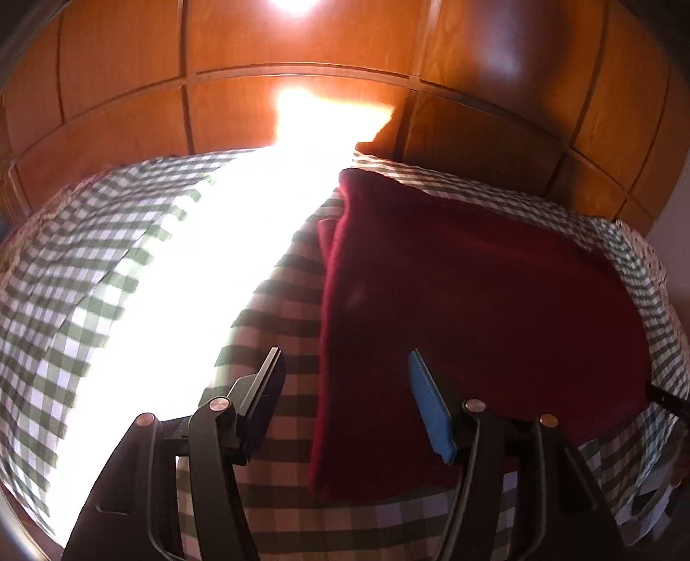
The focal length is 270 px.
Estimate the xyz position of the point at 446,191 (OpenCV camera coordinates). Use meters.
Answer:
(0.155, -0.154, 0.364)

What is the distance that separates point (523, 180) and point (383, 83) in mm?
368

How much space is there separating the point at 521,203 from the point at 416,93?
27.1 centimetres

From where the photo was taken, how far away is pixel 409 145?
43.9 cm

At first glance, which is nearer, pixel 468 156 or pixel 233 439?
pixel 233 439

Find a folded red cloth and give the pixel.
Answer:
[475, 311]

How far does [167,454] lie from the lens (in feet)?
0.19

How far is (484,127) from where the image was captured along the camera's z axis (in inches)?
15.27

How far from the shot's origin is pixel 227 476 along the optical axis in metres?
0.05

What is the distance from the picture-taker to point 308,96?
1.174ft

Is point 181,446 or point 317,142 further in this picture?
point 317,142

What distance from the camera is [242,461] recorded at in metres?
0.06

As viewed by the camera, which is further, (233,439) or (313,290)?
(313,290)

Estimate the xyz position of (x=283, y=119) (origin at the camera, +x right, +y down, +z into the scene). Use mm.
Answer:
(-108, -307, 393)

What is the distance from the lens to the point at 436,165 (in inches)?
18.32

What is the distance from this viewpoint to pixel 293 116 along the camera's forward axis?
388mm

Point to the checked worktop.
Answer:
(130, 276)

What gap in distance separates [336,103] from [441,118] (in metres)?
0.19

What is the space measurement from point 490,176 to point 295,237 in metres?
0.45
